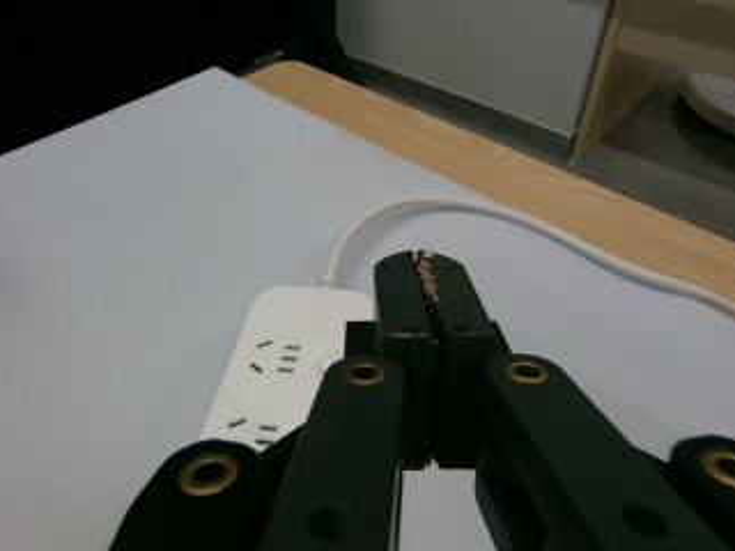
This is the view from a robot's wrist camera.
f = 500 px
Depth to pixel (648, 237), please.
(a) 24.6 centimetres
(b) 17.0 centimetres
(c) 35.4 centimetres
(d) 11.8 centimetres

c

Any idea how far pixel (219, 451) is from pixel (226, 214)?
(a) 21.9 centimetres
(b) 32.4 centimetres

b

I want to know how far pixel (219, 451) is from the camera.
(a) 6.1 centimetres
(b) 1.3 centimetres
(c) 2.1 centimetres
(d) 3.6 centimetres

a

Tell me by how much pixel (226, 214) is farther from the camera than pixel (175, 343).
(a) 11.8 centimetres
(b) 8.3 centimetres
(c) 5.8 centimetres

b

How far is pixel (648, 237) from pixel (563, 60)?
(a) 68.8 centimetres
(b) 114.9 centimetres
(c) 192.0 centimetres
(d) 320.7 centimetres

b

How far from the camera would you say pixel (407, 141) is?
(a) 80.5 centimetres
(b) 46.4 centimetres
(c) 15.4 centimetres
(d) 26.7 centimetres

b

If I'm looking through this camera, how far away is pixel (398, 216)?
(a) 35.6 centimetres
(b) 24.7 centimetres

a

